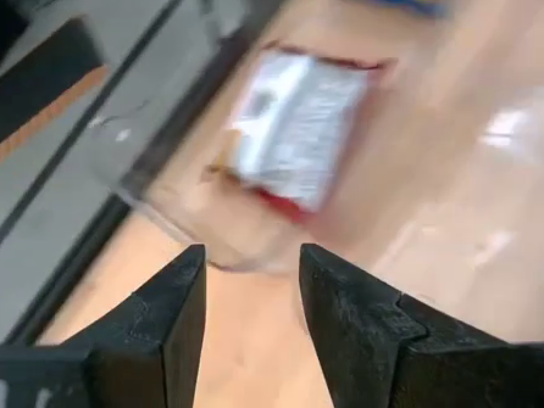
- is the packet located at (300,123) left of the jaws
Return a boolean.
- False
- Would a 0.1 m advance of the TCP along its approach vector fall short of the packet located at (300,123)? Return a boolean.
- True
